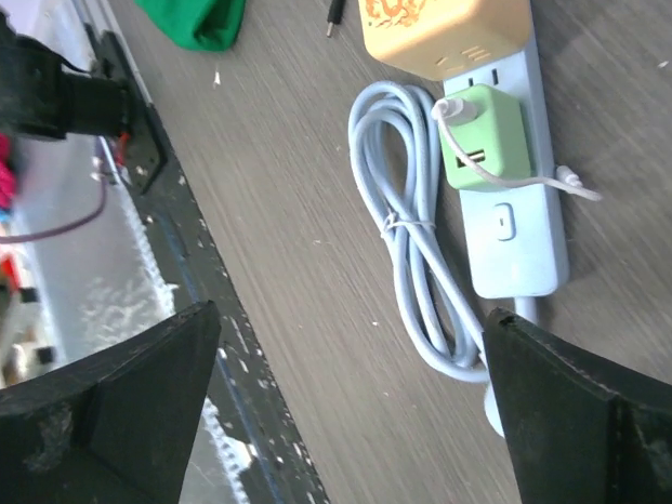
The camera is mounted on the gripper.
Prompt: Give me the depth of the spot at pixel (14, 88). Report lengths in centimetres. Reply in plain English.
Response: I'd say 43 centimeters.

Prompt: Given the spot at pixel (409, 427) and the spot at pixel (132, 201), return the one closer to the camera. Reply in plain English.
Response: The spot at pixel (409, 427) is in front.

Prompt: Distance of the spot at pixel (239, 433) from the lens? Report lengths in centimetres. Reply in plain English.
Response: About 44 centimeters.

Prompt: Estimate the camera's range to the spot at pixel (310, 384). Report lengths in centimetres. Reply in plain English.
Response: Around 38 centimeters.

